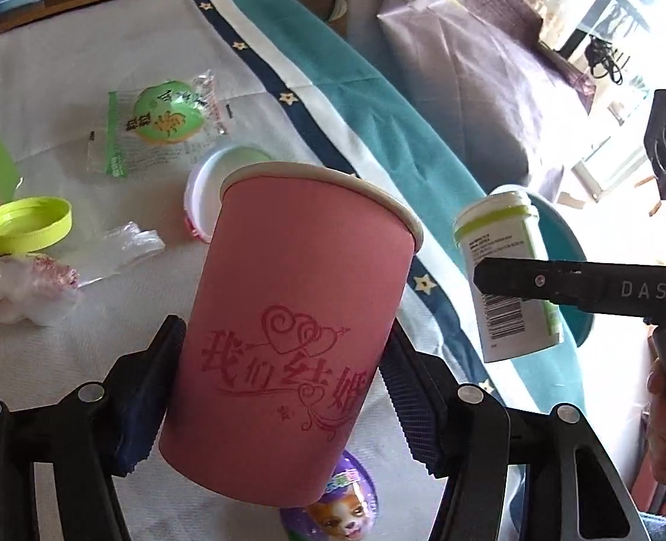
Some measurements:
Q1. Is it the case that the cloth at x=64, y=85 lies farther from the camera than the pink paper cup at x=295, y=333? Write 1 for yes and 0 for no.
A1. 1

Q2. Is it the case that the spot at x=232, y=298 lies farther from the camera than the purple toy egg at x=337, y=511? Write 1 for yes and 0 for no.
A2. 0

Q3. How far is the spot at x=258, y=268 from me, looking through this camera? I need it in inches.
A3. 3.3

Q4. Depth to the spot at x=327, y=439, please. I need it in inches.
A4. 3.5

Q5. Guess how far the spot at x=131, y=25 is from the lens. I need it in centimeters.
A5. 25.6

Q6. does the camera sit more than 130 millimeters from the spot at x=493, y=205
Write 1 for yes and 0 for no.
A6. 1

